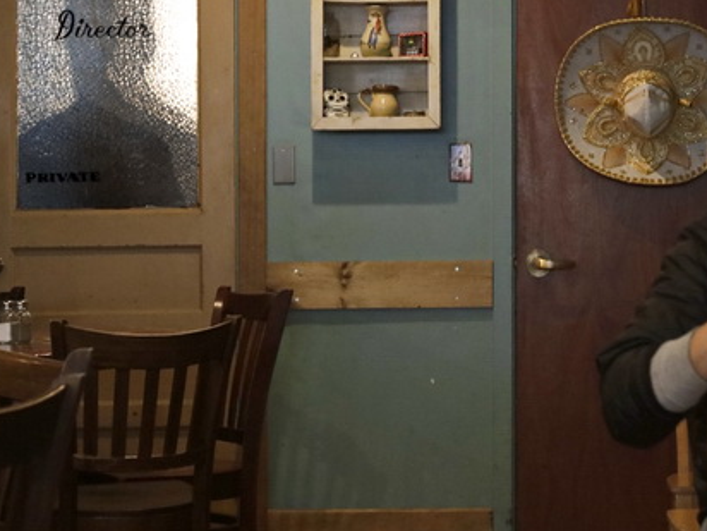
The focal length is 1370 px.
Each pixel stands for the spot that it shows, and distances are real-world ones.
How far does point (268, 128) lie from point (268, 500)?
120 centimetres

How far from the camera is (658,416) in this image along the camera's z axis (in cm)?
194

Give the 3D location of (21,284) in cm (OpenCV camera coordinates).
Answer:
(-107, 6, 449)

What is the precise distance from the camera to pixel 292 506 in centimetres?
442

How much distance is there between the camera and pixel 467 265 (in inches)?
172

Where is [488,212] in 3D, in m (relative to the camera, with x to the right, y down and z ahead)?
(0.43, -0.17, 4.37)

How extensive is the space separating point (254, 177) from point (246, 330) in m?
0.81

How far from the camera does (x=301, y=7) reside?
4.41 meters

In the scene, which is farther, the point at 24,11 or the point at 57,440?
the point at 24,11

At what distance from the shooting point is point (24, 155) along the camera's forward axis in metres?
4.51

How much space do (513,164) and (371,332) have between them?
0.71 m

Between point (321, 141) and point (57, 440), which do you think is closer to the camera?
point (57, 440)

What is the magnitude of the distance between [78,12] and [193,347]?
1.89m

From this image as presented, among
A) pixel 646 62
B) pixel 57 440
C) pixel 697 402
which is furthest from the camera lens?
pixel 646 62

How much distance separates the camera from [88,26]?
14.7ft

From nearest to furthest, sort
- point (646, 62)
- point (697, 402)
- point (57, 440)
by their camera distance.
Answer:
point (57, 440) < point (697, 402) < point (646, 62)

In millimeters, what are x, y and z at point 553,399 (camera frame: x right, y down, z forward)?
(639, 428, 4352)

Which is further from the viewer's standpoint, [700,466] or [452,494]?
[452,494]

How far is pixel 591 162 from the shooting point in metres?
4.30

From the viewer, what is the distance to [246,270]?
4406mm

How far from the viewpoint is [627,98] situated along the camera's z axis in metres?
4.23

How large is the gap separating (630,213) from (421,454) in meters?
1.02

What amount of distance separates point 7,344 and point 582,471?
72.7 inches
